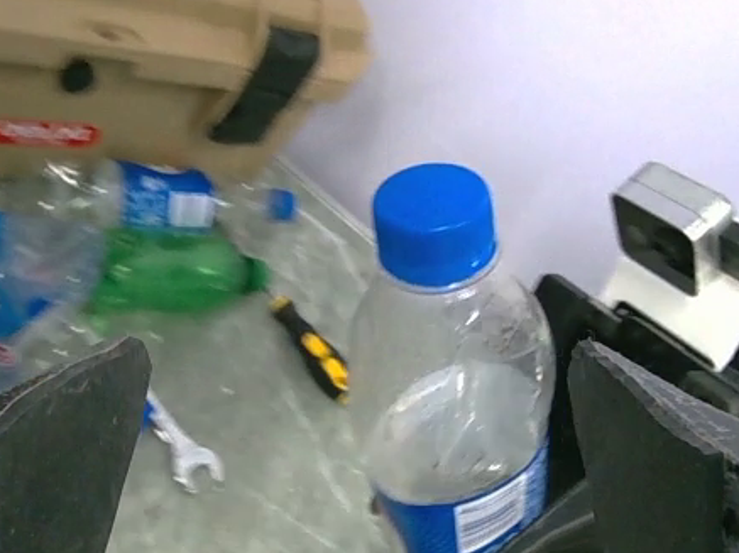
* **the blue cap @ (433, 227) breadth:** 28mm
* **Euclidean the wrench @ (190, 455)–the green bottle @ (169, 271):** 131mm
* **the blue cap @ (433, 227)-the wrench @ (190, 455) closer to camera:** The blue cap
